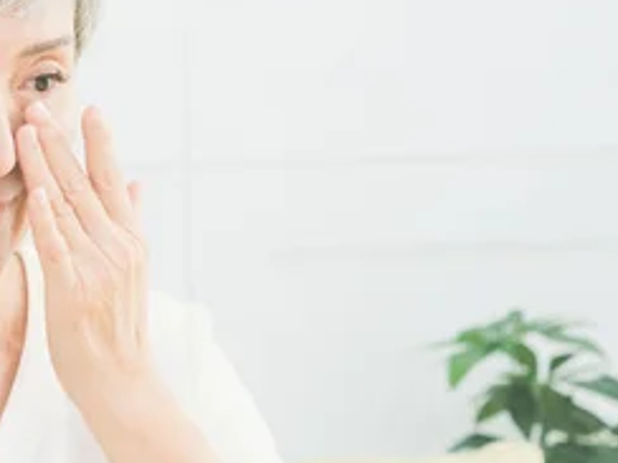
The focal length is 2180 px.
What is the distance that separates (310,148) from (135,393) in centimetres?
196

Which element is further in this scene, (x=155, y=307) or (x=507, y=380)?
(x=507, y=380)

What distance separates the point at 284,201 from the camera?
134 inches

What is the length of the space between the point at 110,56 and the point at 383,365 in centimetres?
65

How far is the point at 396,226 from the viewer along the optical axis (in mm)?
3453

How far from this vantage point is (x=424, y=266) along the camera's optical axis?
11.4ft

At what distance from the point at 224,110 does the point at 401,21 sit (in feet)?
1.05

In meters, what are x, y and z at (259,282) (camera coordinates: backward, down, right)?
(-3.40, 0.08, -0.08)

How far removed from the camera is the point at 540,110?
3511 mm

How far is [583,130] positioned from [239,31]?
1.95 ft

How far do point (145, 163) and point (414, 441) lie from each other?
63 centimetres

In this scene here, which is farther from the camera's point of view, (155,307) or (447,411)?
(447,411)

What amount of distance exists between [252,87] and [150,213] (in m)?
0.25

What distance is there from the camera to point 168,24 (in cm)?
334

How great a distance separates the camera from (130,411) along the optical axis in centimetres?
145

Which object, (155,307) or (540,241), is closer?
(155,307)

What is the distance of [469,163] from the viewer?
3.49 meters

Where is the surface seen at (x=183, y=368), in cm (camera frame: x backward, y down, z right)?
(-159, 10, -9)

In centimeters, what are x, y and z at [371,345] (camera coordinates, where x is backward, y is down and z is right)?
(-345, 18, 10)

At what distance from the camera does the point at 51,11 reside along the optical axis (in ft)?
4.84

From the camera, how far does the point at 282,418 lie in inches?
134
